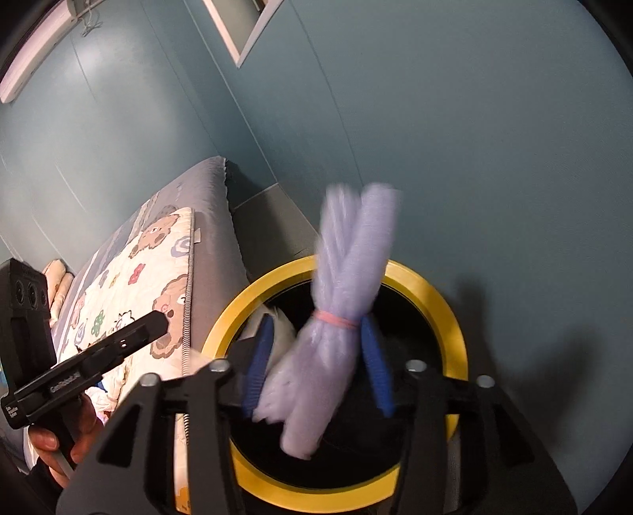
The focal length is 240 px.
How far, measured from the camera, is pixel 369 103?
214mm

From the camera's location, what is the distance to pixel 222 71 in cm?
113.8

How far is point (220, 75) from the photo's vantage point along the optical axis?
1.201 metres

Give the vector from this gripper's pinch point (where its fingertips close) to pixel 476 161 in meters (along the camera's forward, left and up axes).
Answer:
(0.007, -0.111, 0.104)

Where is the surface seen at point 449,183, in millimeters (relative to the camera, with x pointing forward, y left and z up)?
(181, -113, 63)

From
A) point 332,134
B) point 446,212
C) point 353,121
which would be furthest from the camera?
point 332,134

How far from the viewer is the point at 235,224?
162.6 cm

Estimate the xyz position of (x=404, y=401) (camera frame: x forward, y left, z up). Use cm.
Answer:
(6.2, -2.7, -4.5)

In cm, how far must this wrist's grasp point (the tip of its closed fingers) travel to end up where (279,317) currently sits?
18.5

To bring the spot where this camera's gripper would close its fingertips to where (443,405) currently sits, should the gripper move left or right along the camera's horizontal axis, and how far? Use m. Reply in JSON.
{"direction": "right", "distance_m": 0.036}

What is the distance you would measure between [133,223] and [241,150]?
2.988 ft

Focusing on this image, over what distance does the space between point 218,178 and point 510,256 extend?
1339mm

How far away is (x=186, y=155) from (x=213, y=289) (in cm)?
142.6

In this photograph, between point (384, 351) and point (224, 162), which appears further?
point (224, 162)

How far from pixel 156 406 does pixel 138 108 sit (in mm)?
1878

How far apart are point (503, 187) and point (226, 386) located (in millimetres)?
188

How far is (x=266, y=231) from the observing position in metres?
1.420

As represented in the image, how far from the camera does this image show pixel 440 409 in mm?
54

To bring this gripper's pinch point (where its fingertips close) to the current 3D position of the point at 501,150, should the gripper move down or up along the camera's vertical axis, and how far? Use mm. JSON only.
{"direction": "up", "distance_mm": 103}

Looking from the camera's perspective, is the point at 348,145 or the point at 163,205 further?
the point at 163,205

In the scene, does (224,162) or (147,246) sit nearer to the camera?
(147,246)

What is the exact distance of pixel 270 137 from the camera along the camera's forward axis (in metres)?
0.960

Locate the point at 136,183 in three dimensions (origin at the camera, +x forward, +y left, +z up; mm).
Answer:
(1362, 1342, 538)

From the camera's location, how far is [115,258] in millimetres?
700

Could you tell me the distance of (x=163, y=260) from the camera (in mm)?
519

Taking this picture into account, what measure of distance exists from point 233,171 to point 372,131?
163.9 cm

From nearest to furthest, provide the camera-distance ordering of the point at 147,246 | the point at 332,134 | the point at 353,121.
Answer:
the point at 353,121
the point at 332,134
the point at 147,246
